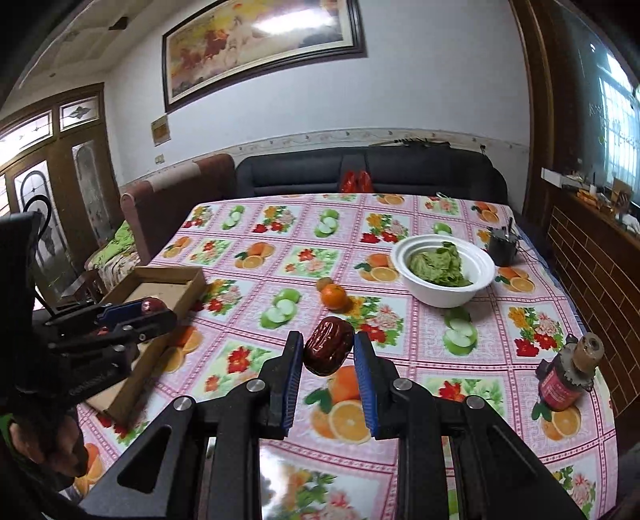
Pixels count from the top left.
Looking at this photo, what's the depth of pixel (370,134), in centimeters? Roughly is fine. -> Its depth is about 146 cm.
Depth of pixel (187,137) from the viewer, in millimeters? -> I'd say 1782 mm.
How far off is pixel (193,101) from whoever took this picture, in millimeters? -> The depth is 1556 mm.
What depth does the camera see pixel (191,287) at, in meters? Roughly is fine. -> It's about 0.36 m away.
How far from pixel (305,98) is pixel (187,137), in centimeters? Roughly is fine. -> My estimate is 122 cm.
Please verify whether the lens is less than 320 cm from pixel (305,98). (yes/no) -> Yes
